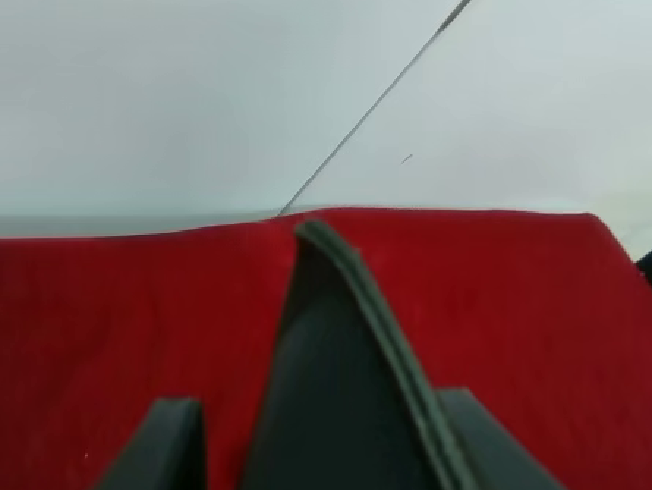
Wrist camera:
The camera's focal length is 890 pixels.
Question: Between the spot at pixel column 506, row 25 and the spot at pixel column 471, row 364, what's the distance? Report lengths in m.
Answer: 0.223 m

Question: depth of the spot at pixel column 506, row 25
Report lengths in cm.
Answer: 49.4 cm

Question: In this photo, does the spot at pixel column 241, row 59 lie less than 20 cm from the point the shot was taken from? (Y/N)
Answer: N

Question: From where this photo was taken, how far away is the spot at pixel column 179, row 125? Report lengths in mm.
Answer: 451 mm

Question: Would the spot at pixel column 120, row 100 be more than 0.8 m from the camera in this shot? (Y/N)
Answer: N

